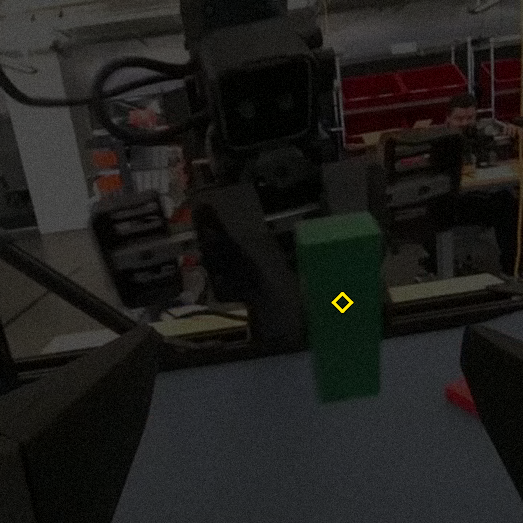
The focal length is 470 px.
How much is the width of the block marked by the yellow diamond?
1.0 inches.
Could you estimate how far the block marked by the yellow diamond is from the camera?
6.1 inches.
